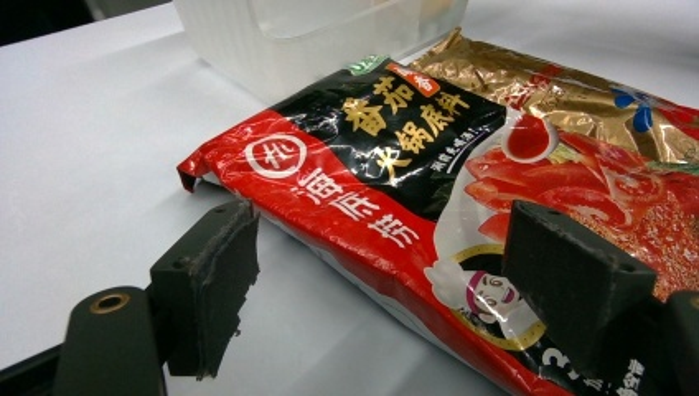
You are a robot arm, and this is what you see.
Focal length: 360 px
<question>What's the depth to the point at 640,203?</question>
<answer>13.1 cm</answer>
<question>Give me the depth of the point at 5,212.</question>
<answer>18.0 cm</answer>
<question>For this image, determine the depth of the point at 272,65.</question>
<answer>21.0 cm</answer>
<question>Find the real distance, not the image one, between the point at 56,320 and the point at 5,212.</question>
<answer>8.1 cm</answer>
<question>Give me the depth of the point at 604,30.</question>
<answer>33.9 cm</answer>
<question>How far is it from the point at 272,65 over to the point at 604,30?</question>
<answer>32.7 cm</answer>
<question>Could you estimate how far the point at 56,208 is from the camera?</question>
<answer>18.1 cm</answer>
